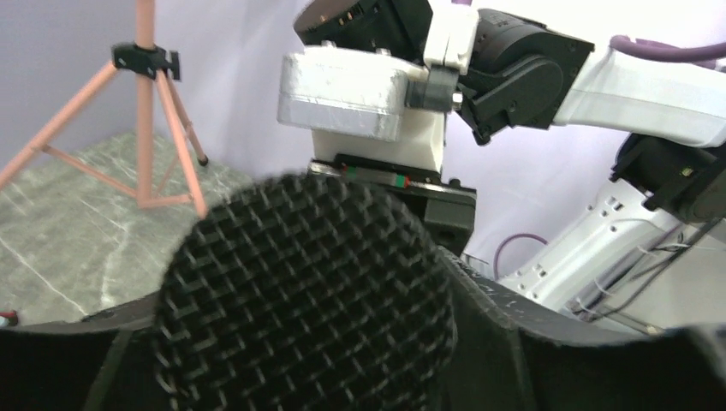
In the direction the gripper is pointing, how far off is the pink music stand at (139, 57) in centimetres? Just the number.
31.6
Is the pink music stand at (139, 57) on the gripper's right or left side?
left
